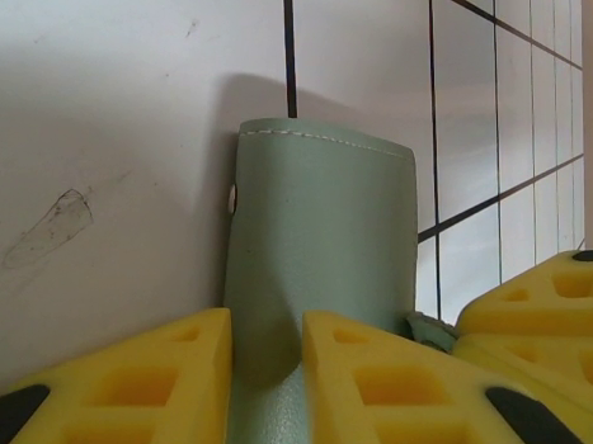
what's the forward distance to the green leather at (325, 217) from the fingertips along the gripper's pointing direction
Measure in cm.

1.8cm

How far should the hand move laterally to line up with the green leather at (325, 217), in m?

0.012m right

